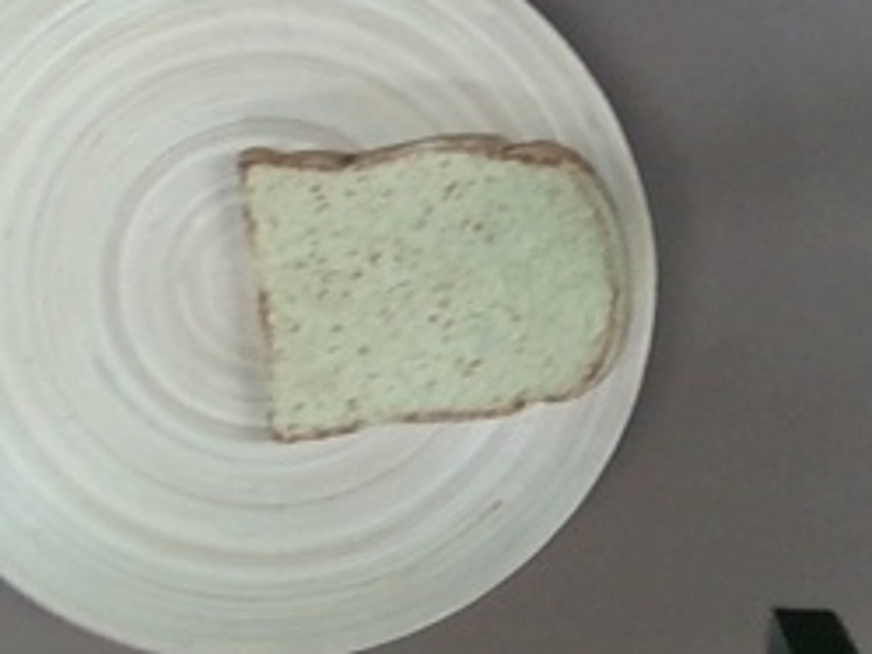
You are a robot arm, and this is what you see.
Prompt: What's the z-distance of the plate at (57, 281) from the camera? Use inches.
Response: About 20.6 in

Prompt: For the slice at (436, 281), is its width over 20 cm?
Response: Nope

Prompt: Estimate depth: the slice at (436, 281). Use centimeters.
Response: About 51.9 cm

